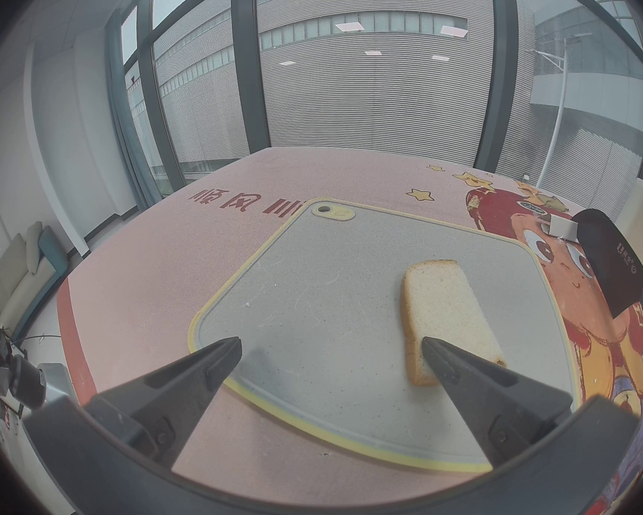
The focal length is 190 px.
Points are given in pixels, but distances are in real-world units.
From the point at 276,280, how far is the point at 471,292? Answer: 5.3 inches
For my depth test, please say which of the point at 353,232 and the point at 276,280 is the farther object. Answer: the point at 353,232
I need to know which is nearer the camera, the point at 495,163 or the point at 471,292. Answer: the point at 471,292
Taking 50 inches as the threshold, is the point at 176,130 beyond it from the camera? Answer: yes
